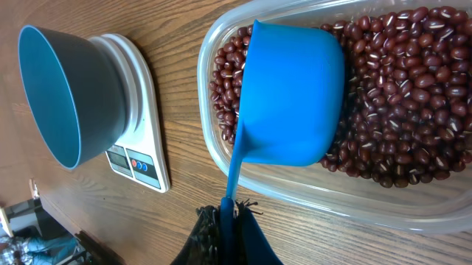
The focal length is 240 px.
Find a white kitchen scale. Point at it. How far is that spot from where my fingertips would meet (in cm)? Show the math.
Where the fingertips would meet: at (233, 219), depth ≈ 9.5 cm
White kitchen scale: at (135, 154), depth ≈ 35.0 cm
Forward = object depth - fingertip depth = 35.0 - 9.5 = 25.5 cm
Right of the fingertips ≈ -14.4 cm
Down from the fingertips ≈ 0.0 cm
Total distance = sqrt(forward^2 + right^2 + down^2) = sqrt(25.5^2 + (-14.4)^2 + 0.0^2) = 29.3 cm
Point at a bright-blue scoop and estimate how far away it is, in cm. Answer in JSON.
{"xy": [284, 99], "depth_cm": 11.5}
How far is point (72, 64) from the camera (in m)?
0.230
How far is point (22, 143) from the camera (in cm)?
87.8
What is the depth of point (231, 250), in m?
0.068
